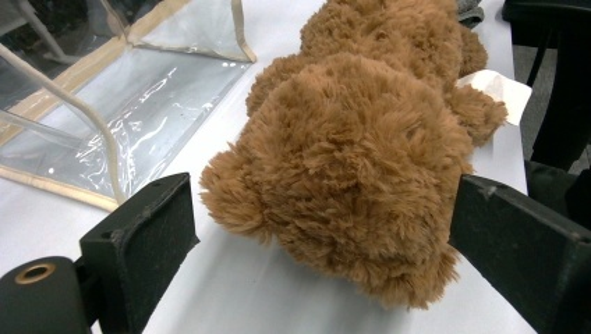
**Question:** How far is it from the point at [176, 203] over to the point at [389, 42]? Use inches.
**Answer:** about 6.4 inches

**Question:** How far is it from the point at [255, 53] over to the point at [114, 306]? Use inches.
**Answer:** about 15.2 inches

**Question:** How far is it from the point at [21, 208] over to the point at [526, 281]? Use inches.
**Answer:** about 14.4 inches

